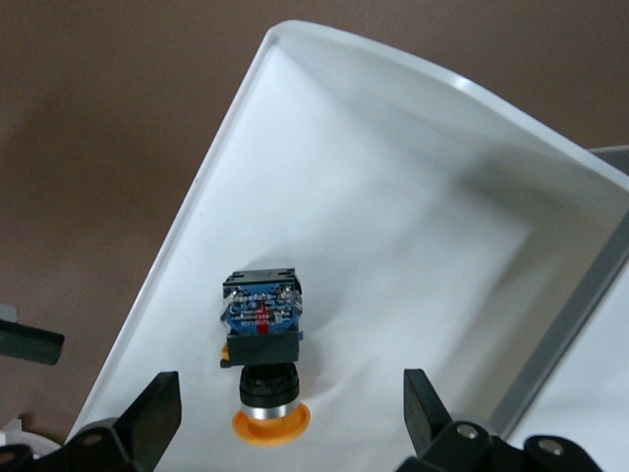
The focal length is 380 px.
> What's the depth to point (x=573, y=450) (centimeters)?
Its depth is about 9.3 centimeters.
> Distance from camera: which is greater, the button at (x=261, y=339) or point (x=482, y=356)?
I think point (x=482, y=356).
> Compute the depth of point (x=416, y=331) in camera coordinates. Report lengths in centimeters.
About 21.0 centimeters from the camera.
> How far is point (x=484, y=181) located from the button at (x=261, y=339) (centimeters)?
They're about 13.7 centimeters apart.
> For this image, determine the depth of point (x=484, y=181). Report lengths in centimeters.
19.6 centimeters, roughly.
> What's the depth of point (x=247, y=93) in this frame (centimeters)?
Depth: 18.4 centimeters.
